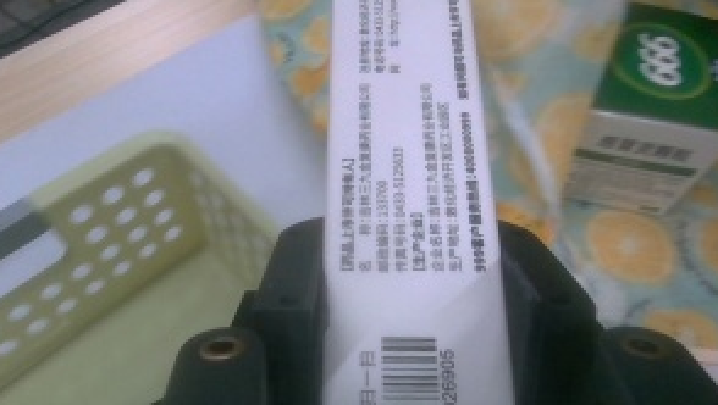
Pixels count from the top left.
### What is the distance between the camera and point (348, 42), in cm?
10.0 cm.

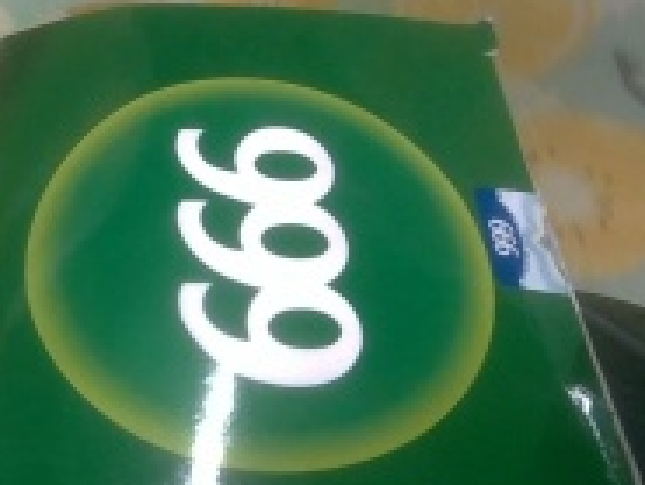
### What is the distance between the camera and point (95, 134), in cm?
8.0 cm.

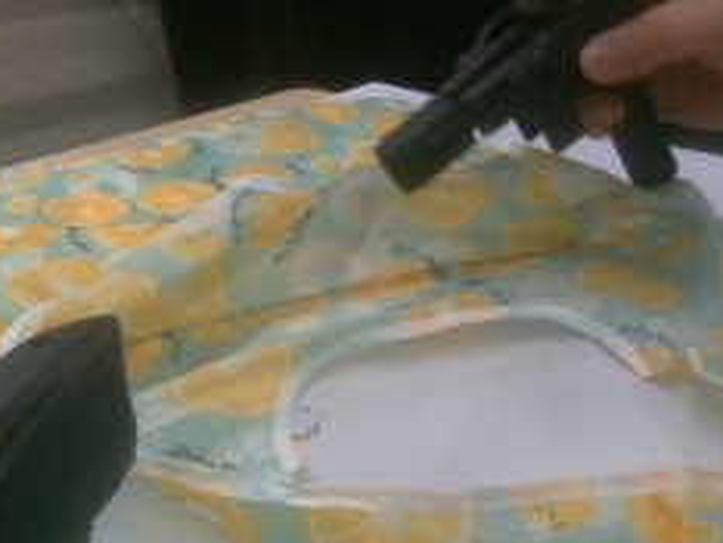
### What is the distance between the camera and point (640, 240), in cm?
35.4 cm.

